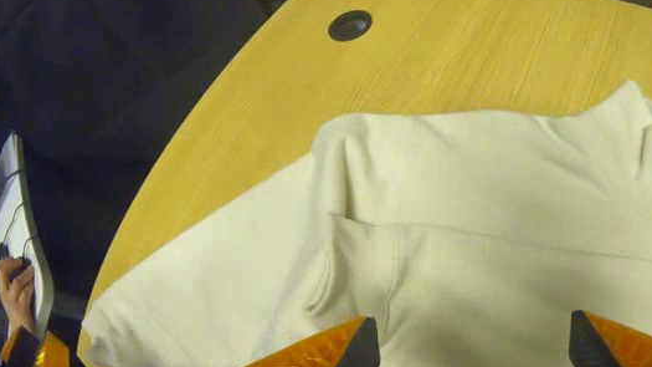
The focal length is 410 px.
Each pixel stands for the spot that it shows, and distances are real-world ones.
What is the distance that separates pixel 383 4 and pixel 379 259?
0.368 metres

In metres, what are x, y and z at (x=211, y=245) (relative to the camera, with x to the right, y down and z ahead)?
(-0.120, 0.071, 0.392)

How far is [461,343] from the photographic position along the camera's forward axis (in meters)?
0.255

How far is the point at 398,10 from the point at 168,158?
0.361 m

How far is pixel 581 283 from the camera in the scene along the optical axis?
23.5cm

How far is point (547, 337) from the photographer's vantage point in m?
0.230

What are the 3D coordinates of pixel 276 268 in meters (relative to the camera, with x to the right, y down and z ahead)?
(-0.048, 0.084, 0.350)

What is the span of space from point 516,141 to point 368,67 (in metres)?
0.196

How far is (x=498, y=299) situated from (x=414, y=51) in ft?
0.992

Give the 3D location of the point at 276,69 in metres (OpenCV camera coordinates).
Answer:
(-0.069, -0.157, 0.485)

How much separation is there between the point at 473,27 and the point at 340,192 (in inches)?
10.15

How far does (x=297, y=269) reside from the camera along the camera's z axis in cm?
31.6

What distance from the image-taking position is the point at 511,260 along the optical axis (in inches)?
10.45

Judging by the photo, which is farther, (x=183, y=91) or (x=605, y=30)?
(x=183, y=91)

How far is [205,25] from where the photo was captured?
2.451 ft

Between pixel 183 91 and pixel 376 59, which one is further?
pixel 183 91

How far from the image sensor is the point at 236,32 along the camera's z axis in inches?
31.29

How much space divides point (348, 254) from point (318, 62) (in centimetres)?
27.7

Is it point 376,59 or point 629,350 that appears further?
point 376,59

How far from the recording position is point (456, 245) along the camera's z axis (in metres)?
0.288

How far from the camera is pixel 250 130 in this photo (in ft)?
1.477

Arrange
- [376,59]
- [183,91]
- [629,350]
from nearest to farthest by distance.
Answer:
[629,350] → [376,59] → [183,91]

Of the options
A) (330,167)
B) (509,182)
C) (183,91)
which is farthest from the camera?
(183,91)
